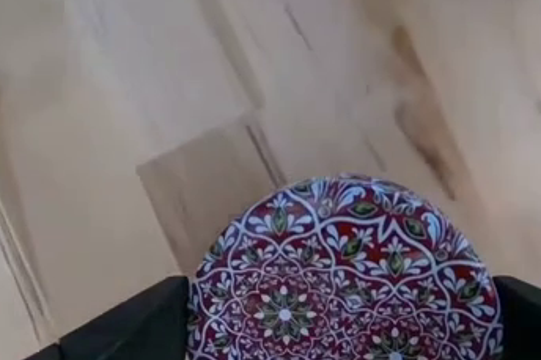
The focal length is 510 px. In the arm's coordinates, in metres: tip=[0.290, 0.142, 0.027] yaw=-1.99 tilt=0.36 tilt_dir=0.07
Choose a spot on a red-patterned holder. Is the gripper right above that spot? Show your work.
Red-patterned holder: pixel (342, 316)
Spot straight below the gripper: (349, 298)
Offset right in the picture ≈ 0.000 m
Offset up in the picture ≈ 0.000 m
Picture right, in the arm's axes = (cos(yaw), sin(yaw)) = (cos(-1.99), sin(-1.99)) = (-0.407, -0.913)
Picture up, in the arm's axes = (-sin(yaw), cos(yaw)) = (0.913, -0.407)
Move = offset right · picture right + offset up · picture up = 0.000 · (-0.407, -0.913) + 0.000 · (0.913, -0.407) = (0.000, 0.000) m
New position = tip + move = (0.290, 0.142) + (0.000, 0.000) = (0.290, 0.142) m
Distance to move = √(0.000² + 0.000²) = 0.000 m
Lined up (within 0.02 m)? 0.000 < 0.02, so yes
